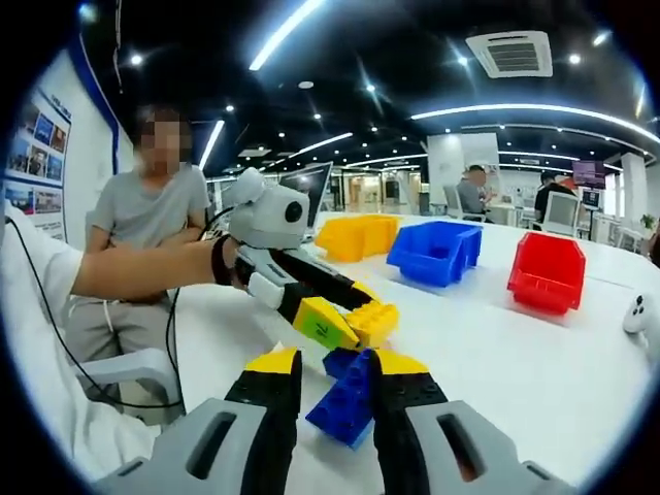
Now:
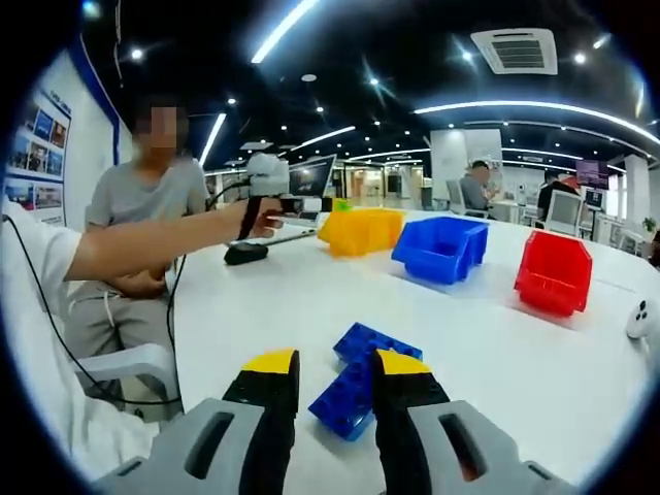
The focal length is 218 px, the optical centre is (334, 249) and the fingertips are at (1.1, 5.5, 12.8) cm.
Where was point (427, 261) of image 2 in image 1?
[421, 264]
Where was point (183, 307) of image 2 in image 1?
[184, 314]
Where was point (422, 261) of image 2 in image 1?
[416, 265]
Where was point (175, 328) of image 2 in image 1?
[177, 333]
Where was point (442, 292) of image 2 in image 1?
[437, 294]
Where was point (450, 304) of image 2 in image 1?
[444, 306]
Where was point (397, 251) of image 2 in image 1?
[392, 255]
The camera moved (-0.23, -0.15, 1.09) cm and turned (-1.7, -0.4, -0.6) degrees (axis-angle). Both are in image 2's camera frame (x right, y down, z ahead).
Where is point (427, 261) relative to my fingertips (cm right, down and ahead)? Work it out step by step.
Match in image 1: (421, 264)
Lens distortion: small
Without the rotation = (421, 264) rotated by (1.7, 0.4, 0.6) degrees = (422, 258)
Shift in x = 422 − 427 = -5 px, too small to triangulate
Depth by eye ≈ 29.5 cm
Right of the camera ≈ 13.4 cm
Down from the camera ≈ 1.8 cm
Offset = (right, down, depth) − fingertips = (13.4, 1.8, 29.5) − (1.1, 5.5, 12.8) = (12.3, -3.7, 16.7) cm
Would closing now pinch that exact spot? no
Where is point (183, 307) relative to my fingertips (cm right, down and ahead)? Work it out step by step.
Match in image 1: (184, 314)
Lens distortion: too large to triangulate
Depth by eye ≈ 25.0 cm
Right of the camera ≈ -22.0 cm
Down from the camera ≈ 8.5 cm
Offset = (right, down, depth) − fingertips = (-22.0, 8.5, 25.0) − (1.1, 5.5, 12.8) = (-23.1, 3.0, 12.2) cm
Would closing now pinch that exact spot? no
